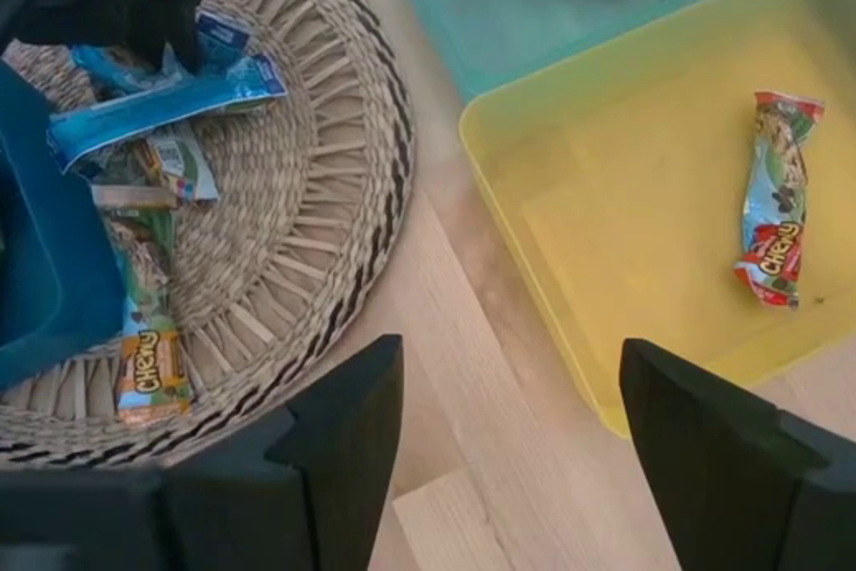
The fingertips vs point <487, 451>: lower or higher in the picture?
The fingertips are higher in the picture.

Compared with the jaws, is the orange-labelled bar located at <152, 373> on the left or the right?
Going by the photo, left.

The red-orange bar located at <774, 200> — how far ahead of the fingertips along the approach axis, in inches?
Something like 8.0 inches.

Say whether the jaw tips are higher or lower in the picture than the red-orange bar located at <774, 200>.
The jaw tips are lower in the picture.

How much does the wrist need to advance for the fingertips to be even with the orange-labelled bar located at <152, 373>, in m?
0.153 metres from the fingertips.

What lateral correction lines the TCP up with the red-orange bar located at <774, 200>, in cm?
16.4 centimetres right.

